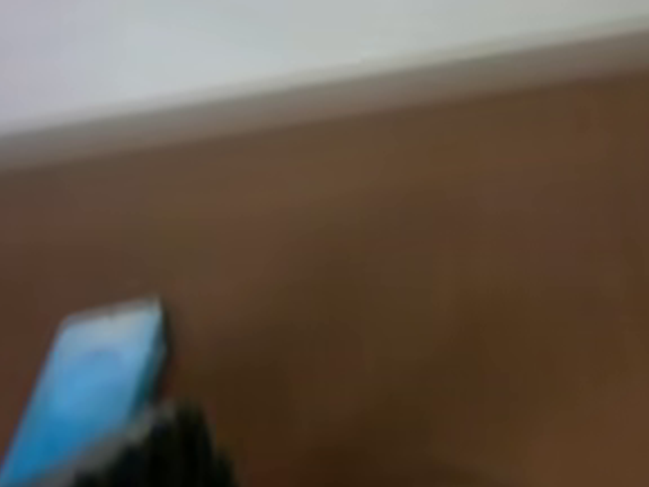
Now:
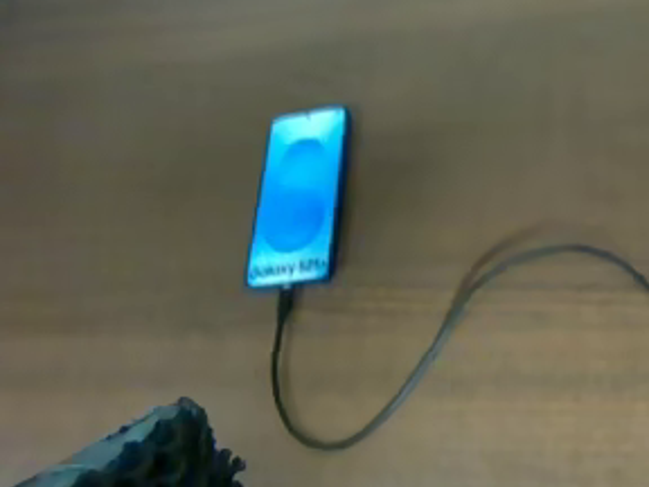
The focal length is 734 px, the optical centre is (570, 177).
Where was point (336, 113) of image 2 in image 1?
[150, 315]
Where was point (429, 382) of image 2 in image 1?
out of view
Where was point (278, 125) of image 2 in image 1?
[68, 330]
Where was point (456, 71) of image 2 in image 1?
[318, 254]
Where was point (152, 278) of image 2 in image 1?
out of view
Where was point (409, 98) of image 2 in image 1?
[254, 289]
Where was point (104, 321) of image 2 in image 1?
out of view
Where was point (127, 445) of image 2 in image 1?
on the gripper
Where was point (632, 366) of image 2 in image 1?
out of view
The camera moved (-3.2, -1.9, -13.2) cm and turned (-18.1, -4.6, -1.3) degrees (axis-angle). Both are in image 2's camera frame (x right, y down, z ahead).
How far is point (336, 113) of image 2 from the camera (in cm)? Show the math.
Same point in image 1: (150, 315)
Lens distortion: small
With the camera's turn undone = (150, 315) rotated by (18.1, 4.6, 1.3) degrees = (227, 72)
Parallax in x = 227 - 336 = -109 px
Pixels from centre = 227 - 570 = -343 px
Depth = (focal length * move right - pixels from centre * move ahead) / parallax = (734 * (-3.2) - (-343) * (-13.2)) / (-109) = (-2348.8 - 4527.6) / (-109) = -6876.4 / (-109) = 63.1 cm
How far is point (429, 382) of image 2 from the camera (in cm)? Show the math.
Same point in image 1: out of view, so can't triangulate
Depth: about 51.7 cm
